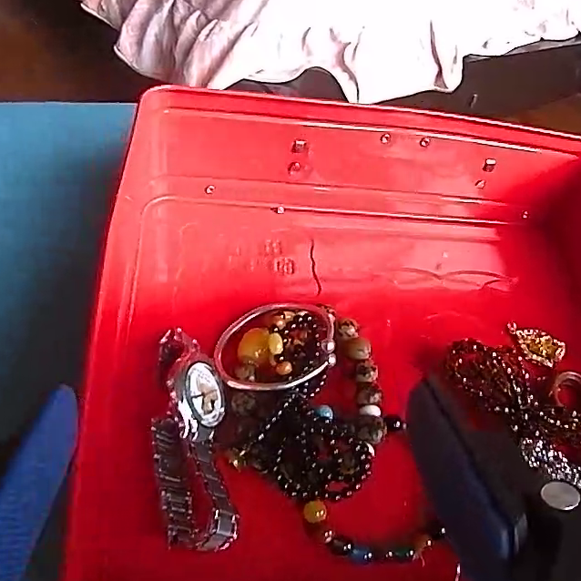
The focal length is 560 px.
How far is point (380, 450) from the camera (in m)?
0.20
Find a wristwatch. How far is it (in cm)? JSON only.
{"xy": [183, 433], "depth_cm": 18.2}
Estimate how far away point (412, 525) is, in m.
0.18
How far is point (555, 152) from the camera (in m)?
0.26
